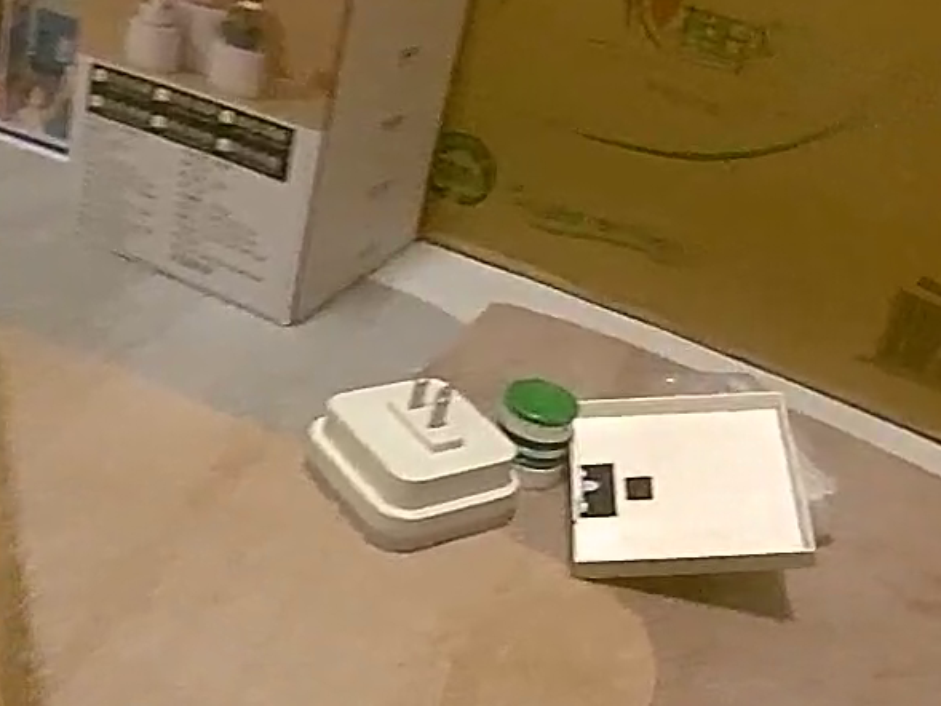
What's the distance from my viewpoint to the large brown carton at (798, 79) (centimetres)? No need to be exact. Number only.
49
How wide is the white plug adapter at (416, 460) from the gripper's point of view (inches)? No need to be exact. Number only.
3
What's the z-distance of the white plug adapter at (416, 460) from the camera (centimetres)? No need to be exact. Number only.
41
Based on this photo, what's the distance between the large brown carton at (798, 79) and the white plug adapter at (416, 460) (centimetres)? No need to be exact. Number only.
27
